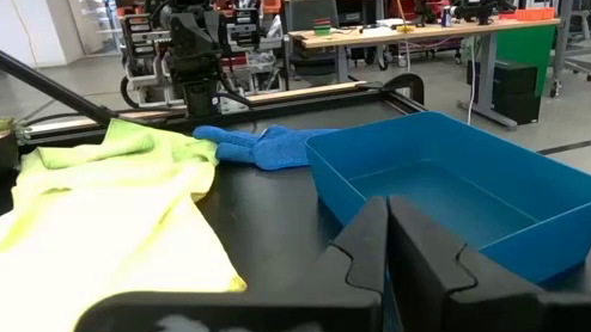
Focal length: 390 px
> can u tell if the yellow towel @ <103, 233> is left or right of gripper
Hmm, left.
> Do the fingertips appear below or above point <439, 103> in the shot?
In the shot, the fingertips are below point <439, 103>.
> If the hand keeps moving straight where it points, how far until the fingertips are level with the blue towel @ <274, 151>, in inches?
About 15.8 inches.
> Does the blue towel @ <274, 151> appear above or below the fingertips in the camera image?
The blue towel @ <274, 151> appears above the fingertips in the camera image.
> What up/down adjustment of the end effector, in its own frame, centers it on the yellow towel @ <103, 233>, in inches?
The gripper should go 6.5 inches down.
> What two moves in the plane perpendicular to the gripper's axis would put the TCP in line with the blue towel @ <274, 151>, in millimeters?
Shift 109 millimeters to the left and 137 millimeters down.
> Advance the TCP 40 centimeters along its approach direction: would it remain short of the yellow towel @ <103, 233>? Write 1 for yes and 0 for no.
0
